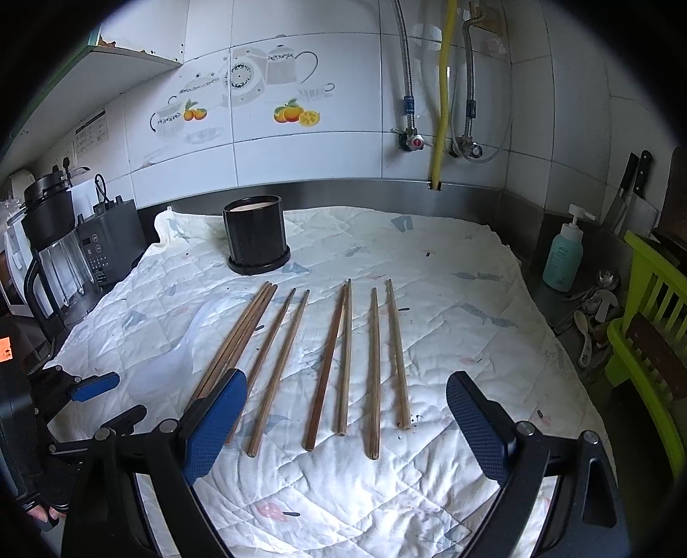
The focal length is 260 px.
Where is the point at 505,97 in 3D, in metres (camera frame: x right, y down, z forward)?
(0.392, -0.487, 0.414)

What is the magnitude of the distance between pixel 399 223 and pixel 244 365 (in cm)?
42.9

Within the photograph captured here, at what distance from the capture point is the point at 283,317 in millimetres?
326

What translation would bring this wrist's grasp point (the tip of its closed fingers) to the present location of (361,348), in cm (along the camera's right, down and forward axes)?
(1.6, 1.9, 14.9)

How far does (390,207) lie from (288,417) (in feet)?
1.61

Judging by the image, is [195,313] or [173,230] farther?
[173,230]

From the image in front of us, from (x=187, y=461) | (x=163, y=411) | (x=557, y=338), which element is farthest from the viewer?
(x=557, y=338)

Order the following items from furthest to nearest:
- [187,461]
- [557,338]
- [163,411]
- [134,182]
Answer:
1. [134,182]
2. [557,338]
3. [163,411]
4. [187,461]

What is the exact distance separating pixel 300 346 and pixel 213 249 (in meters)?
0.37

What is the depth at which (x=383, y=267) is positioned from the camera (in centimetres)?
43.2

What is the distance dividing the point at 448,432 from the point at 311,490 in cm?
12.1

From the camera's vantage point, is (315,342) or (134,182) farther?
(134,182)

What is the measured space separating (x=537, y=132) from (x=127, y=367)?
2.736ft

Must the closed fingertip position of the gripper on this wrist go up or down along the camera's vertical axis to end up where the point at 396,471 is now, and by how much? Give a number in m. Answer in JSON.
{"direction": "down", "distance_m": 0.099}

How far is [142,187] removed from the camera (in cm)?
51.1

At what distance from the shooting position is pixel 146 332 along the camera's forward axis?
0.30 m

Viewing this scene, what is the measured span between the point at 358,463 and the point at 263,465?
0.07 metres

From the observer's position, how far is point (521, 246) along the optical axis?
493mm

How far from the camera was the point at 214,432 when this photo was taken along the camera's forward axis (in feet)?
0.24

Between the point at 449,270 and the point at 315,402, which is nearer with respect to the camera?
the point at 315,402

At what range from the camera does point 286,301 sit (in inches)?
13.89

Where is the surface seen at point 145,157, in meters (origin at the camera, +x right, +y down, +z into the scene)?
(-0.520, -0.363, 0.466)

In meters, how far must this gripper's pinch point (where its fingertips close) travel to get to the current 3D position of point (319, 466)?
0.11

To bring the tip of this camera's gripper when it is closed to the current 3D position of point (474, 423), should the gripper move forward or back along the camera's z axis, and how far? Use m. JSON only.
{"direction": "back", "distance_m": 0.052}

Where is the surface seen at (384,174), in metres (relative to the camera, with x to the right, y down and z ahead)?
(0.088, -0.278, 0.548)

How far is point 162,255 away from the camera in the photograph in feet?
1.69

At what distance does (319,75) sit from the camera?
0.41 meters
